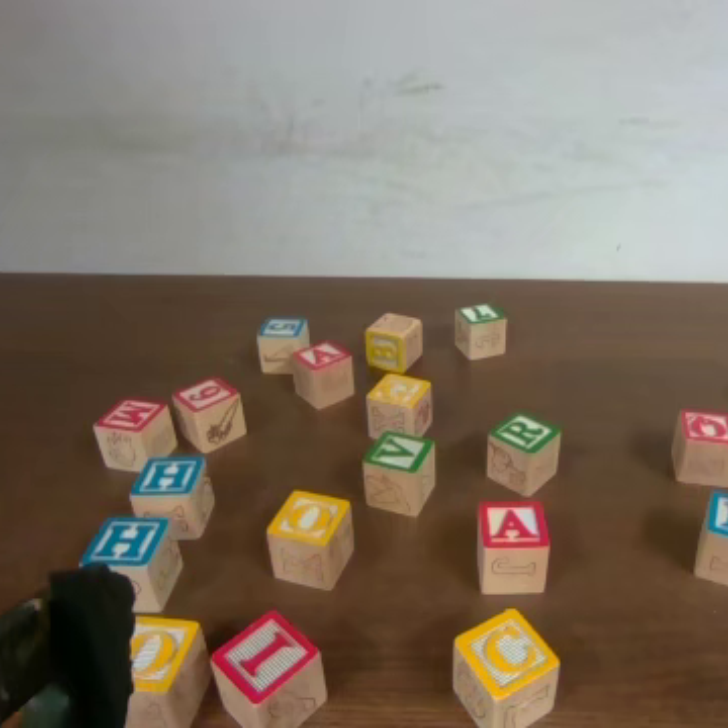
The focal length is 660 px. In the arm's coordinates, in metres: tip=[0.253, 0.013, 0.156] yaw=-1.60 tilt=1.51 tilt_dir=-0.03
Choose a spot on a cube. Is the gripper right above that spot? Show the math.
Cube: at (308, 532)
Where the gripper would land: below the image
Offset right in the image ≈ -0.064 m
Offset up in the image ≈ 0.154 m
Image right, in the arm's axes = (cos(yaw), sin(yaw)) = (cos(-1.60), sin(-1.60)) = (-0.029, -1.000)
Image up, in the arm's axes = (-sin(yaw), cos(yaw)) = (1.000, -0.029)
Move = offset right × image right + offset up × image up = -0.064 × (-0.029, -1.000) + 0.154 × (1.000, -0.029) = (0.156, 0.060) m
Goal = tip + move = (0.253, 0.013) + (0.156, 0.060) = (0.409, 0.073) m
Distance to move = √(0.156² + 0.060²) = 0.167 m
Lined up (within 0.02 m)? 0.167 ≥ 0.02, so no
